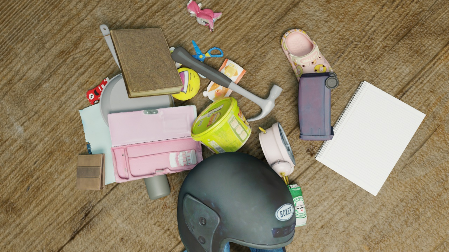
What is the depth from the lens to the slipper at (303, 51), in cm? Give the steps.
Edges: (292, 29), (314, 73)
True size across the view ≈ 12.9 cm
Size in pixels = √((314 − 292)² + (73 − 29)²) = 49 px
Focal length ≈ 320 px
Distance = focal length × true size ÷ size in pixels = 320 × 12.9 ÷ 49 = 84.2 cm
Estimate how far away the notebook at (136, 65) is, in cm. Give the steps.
Edges: (100, 25), (180, 90)
True size across the view ≈ 27.5 cm
Size in pixels = √((180 − 100)² + (90 − 25)²) = 103 px
Distance = focal length × true size ÷ size in pixels = 320 × 27.5 ÷ 103 = 85.4 cm
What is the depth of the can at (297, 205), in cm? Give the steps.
Edges: (294, 184), (302, 226)
True size across the view ≈ 10.8 cm
Size in pixels = √((302 − 294)² + (226 − 184)²) = 43 px
Distance = focal length × true size ÷ size in pixels = 320 × 10.8 ÷ 43 = 80.4 cm
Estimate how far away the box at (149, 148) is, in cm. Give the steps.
Edges: (112, 155), (200, 143)
True size across the view ≈ 23.2 cm
Size in pixels = √((200 − 112)² + (155 − 143)²) = 89 px
Distance = focal length × true size ÷ size in pixels = 320 × 23.2 ÷ 89 = 83.4 cm
